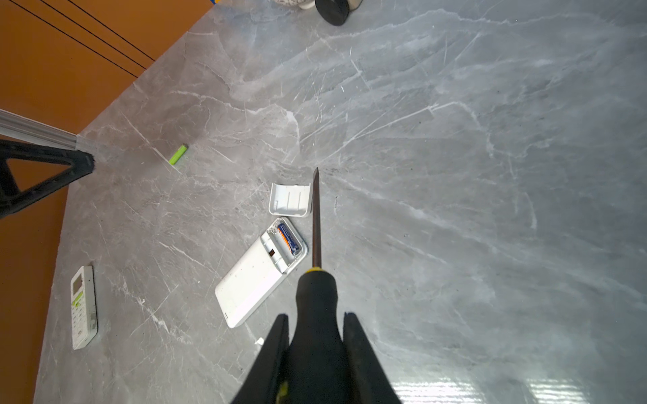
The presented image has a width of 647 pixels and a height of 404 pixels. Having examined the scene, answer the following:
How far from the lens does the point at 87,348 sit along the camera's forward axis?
1.397 ft

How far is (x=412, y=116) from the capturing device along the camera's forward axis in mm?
230

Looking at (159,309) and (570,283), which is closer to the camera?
(570,283)

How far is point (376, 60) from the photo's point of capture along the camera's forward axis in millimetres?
263

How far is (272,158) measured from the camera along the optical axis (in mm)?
307

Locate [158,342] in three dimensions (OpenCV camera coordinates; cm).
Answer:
(-23.5, 20.5, 33.8)

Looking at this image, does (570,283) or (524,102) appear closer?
(570,283)

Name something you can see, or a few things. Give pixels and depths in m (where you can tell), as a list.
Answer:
- screwdriver (317, 286)
- white cover (290, 199): 0.280 m
- white remote control (252, 279): 0.265 m

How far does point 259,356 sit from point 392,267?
0.17 metres

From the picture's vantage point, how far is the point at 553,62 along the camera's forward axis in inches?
7.32

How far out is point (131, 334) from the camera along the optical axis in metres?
0.37

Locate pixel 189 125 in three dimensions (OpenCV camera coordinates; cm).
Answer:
(-23.3, -12.1, 41.7)

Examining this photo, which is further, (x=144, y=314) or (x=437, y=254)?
(x=144, y=314)

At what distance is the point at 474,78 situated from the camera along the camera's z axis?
0.691 ft

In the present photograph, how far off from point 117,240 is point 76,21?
1.354 ft

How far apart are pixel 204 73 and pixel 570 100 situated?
0.50 m

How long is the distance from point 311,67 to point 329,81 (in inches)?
1.57

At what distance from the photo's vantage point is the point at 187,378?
29.9cm
